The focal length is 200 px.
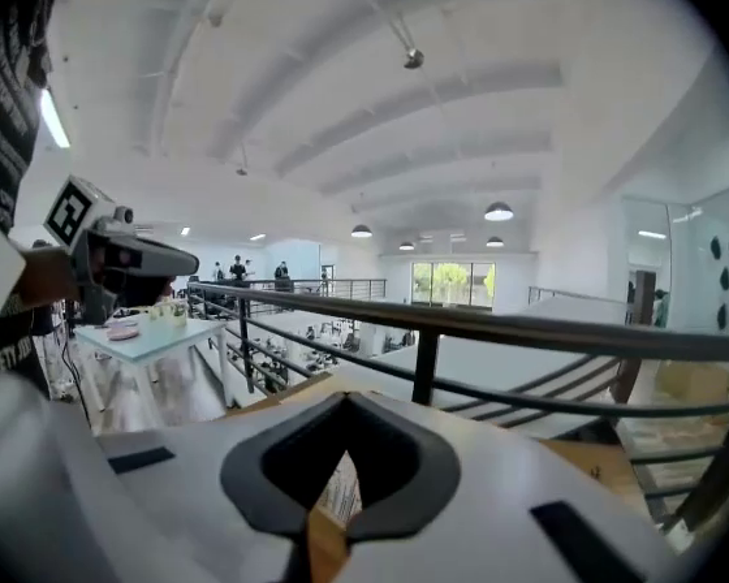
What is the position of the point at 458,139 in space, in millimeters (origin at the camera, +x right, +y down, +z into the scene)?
(1815, -2846, 3025)

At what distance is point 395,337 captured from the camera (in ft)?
26.159

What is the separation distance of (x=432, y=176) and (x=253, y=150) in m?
4.011

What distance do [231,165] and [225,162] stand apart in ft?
0.887

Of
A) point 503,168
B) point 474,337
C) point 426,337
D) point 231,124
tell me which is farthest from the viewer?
point 503,168

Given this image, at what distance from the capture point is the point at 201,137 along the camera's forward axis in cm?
229.8

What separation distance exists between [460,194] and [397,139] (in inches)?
90.24

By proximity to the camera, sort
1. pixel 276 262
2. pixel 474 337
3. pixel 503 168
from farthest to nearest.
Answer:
1. pixel 276 262
2. pixel 503 168
3. pixel 474 337

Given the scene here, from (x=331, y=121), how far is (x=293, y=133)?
75.5cm

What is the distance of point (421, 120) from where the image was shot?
2659mm

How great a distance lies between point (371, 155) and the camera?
373.7cm

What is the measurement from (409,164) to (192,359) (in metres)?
5.336

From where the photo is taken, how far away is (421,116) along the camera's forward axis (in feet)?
8.383

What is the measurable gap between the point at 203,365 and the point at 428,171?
17.924ft

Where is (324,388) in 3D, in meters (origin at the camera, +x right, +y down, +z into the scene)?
(-0.119, 0.297, 0.558)

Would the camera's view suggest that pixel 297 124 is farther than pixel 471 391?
Yes

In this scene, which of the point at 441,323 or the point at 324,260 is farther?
the point at 324,260

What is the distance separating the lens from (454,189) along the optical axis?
14.751 feet

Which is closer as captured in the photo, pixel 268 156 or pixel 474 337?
pixel 474 337

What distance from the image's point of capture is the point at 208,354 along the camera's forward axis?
2.058 metres

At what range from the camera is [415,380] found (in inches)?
23.94

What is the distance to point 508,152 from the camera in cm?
284.9

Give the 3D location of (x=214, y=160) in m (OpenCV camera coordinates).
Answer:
(-3.122, -2.794, 3.045)
